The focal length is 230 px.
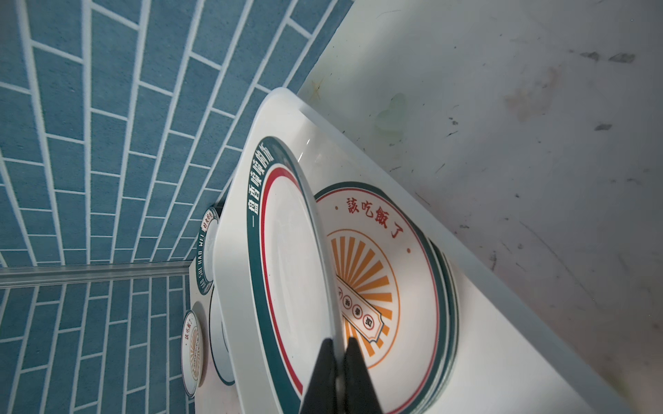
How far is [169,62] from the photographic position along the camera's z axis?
11.12 inches

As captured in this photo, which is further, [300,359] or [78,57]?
[78,57]

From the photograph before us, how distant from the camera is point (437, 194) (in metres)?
0.181

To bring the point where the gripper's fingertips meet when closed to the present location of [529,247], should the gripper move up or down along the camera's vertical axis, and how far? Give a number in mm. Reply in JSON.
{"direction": "up", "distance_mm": 34}

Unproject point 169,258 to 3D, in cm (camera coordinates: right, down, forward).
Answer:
(-50.1, 11.6, 69.5)

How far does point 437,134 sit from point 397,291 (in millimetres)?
119

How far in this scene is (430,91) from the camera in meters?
0.191

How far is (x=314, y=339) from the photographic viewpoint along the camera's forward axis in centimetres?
15.7

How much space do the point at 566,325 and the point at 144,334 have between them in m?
0.836

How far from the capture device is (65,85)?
0.271 metres

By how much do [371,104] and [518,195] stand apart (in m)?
0.152

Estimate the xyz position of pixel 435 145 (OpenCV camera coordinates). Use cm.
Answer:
(7.8, -5.3, 18.5)

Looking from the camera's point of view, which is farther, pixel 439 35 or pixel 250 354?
pixel 250 354

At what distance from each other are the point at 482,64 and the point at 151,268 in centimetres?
85.5

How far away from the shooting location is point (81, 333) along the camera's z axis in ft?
1.797

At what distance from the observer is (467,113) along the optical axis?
170mm

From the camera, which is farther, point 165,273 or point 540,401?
point 165,273

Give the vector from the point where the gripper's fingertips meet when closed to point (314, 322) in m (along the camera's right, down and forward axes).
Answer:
(-0.015, 0.017, 0.065)

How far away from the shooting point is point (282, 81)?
13.59 inches

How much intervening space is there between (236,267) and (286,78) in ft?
0.870

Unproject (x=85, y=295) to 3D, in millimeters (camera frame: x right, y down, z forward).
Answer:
(-631, 182, 582)

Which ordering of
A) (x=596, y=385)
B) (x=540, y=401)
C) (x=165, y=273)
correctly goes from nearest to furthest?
(x=596, y=385), (x=540, y=401), (x=165, y=273)

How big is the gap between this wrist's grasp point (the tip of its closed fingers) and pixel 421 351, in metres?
0.089

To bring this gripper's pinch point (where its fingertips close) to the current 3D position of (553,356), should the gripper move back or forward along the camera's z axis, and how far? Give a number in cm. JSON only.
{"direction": "back", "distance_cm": 2.0}

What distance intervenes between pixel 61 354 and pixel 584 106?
0.906 m

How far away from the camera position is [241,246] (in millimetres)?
331

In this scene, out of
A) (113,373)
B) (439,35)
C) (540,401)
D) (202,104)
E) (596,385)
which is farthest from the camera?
(113,373)
